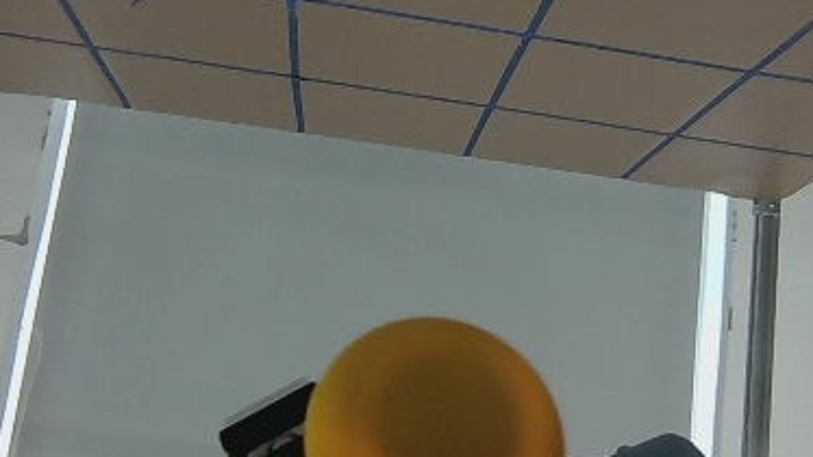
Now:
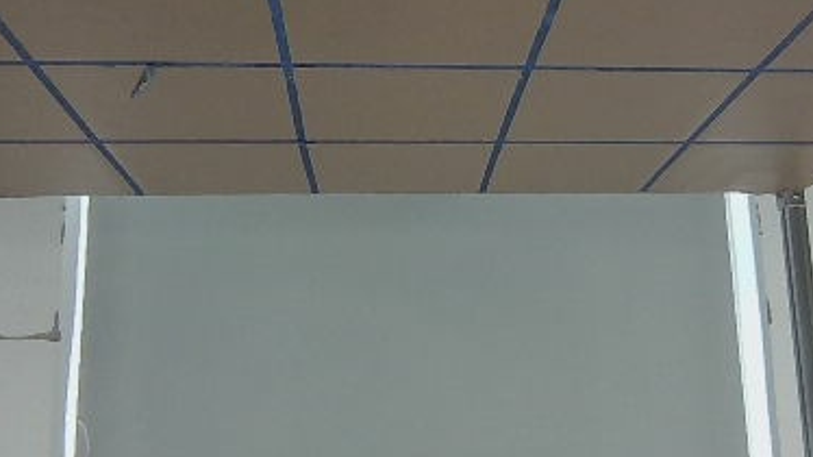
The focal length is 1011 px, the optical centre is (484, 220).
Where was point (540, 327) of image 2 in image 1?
[504, 300]
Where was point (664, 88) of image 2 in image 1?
[658, 75]
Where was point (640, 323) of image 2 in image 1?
[602, 310]
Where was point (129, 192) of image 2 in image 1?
[116, 103]
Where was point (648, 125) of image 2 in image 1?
[638, 111]
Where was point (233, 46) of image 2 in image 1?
out of view
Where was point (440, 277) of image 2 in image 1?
[413, 237]
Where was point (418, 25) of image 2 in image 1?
out of view
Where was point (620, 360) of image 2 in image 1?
[578, 344]
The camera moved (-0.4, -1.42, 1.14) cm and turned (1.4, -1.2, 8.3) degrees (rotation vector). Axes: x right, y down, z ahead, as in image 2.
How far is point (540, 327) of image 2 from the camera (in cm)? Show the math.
In image 1: (504, 300)
Lens distortion: small
Corrected for the turn = (504, 300) rotated by (-1.4, 1.2, -8.3) degrees = (538, 320)
Parallax in y = 320 - 327 = -7 px, too small to triangulate
Depth by eye ≈ 256.9 cm
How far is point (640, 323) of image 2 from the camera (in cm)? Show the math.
In image 1: (602, 310)
Lens distortion: small
Corrected for the turn = (602, 310) rotated by (-1.4, 1.2, -8.3) degrees = (637, 316)
Parallax in y = 316 - 323 = -7 px, too small to triangulate
Depth by eye ≈ 258.9 cm
